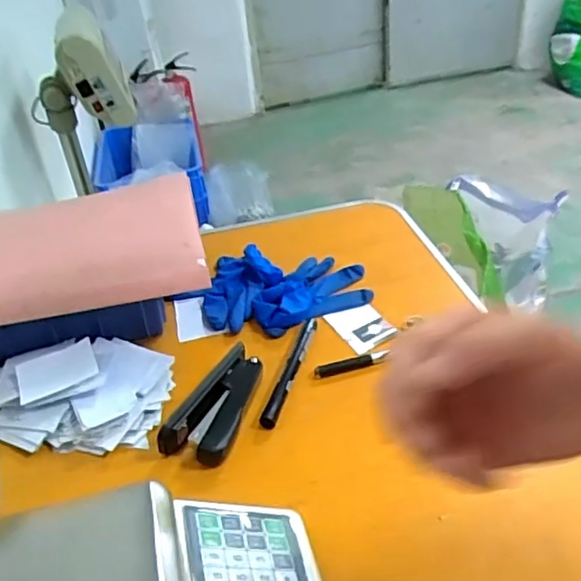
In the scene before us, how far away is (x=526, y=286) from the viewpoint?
1.100m

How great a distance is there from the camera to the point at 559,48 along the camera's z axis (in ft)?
8.123

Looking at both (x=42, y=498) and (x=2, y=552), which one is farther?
(x=42, y=498)

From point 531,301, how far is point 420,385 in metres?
0.973

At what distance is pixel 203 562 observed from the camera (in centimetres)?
38.0

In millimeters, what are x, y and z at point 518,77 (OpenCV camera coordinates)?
(994, -930, 2642)

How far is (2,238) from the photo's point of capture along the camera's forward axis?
2.082 feet

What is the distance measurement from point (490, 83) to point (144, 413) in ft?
8.194

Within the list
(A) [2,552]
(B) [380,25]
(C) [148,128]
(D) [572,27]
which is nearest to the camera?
(A) [2,552]

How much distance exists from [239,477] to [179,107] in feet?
6.649

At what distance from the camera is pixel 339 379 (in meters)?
0.607

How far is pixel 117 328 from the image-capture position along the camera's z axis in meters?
0.646

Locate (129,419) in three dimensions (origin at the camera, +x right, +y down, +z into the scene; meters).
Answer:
(-0.150, 0.121, 0.565)

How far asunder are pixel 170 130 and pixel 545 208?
1467mm

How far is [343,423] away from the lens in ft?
1.872

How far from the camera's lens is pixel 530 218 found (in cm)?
114.0

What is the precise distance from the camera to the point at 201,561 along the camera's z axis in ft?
1.245

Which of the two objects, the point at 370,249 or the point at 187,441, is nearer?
the point at 187,441

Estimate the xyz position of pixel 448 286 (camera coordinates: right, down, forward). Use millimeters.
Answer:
(178, -5, 682)

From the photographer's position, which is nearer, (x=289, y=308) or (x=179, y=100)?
(x=289, y=308)

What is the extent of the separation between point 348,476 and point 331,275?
0.278m

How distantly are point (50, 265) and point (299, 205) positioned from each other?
165.2cm

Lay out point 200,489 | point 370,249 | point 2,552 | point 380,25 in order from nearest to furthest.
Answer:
point 2,552 < point 200,489 < point 370,249 < point 380,25
